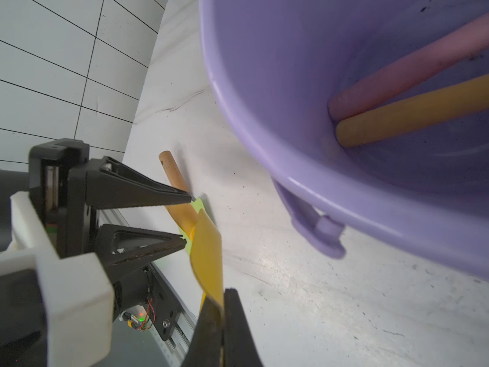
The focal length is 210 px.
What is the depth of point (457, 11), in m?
0.166
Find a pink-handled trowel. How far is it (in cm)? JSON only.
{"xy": [412, 63], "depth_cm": 14.6}
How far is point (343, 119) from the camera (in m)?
0.199
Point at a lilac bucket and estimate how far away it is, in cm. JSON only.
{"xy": [254, 111], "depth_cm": 7.7}
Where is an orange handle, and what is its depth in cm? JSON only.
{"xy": [428, 104], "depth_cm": 13.4}
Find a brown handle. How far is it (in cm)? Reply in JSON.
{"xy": [171, 172], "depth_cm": 34.3}
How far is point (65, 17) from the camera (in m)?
0.403
